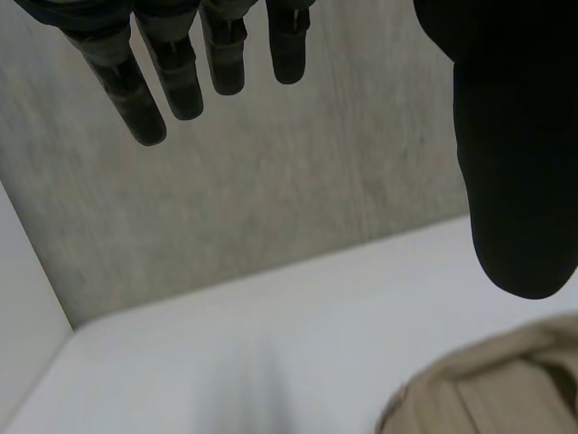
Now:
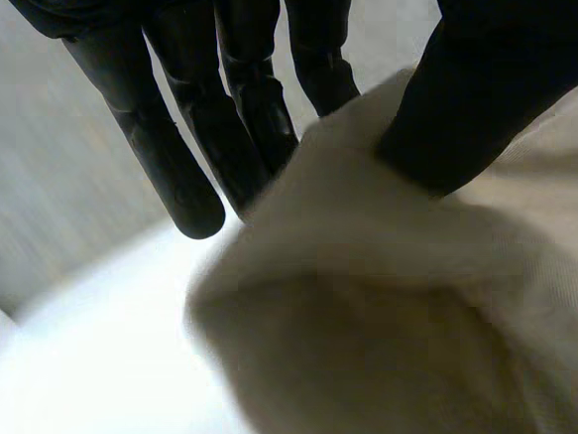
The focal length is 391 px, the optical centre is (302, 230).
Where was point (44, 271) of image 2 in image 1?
[108, 299]
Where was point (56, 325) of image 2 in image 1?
[113, 349]
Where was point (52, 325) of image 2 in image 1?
[109, 348]
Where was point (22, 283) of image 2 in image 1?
[88, 303]
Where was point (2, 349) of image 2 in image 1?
[65, 355]
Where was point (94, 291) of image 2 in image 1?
[148, 330]
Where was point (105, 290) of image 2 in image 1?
[157, 332]
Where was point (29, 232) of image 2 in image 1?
[109, 267]
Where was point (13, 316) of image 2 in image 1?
[73, 327]
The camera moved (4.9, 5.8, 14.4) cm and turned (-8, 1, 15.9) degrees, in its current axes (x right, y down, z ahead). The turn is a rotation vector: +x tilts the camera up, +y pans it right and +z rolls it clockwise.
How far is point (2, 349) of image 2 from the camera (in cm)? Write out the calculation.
Match in image 1: (65, 355)
Lens distortion: small
With the camera's turn undone = (65, 355) rotated by (8, -1, -15.9) degrees = (101, 357)
Parallax in x = 101 - 2 = 99 px
Pixels from centre = 101 - 302 = -201 px
Depth = (focal length × move right - pixels from centre × move ahead) / parallax = (391 × 4.9 - (-201) × 14.4) / 99 = (1915.9 - (-2894.4)) / 99 = 4810.3 / 99 = 48.6 cm
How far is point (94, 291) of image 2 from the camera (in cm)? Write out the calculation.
Match in image 1: (148, 330)
Lens distortion: small
With the camera's turn undone = (148, 330) rotated by (8, -1, -15.9) degrees = (170, 312)
Parallax in x = 170 - 94 = 76 px
Pixels from centre = 170 - 302 = -132 px
Depth = (focal length × move right - pixels from centre × move ahead) / parallax = (391 × 4.9 - (-132) × 14.4) / 76 = (1915.9 - (-1900.8)) / 76 = 3816.7 / 76 = 50.2 cm
